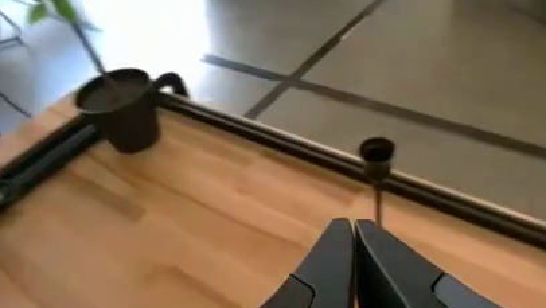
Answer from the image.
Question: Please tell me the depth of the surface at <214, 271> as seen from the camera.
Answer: 54.0 cm

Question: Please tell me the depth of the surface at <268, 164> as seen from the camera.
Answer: 66.1 cm

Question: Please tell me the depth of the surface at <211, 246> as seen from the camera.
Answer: 56.9 cm

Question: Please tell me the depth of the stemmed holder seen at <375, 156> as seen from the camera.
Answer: 35.0 cm

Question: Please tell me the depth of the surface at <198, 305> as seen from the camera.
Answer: 50.8 cm

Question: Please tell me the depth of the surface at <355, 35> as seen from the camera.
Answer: 259.8 cm

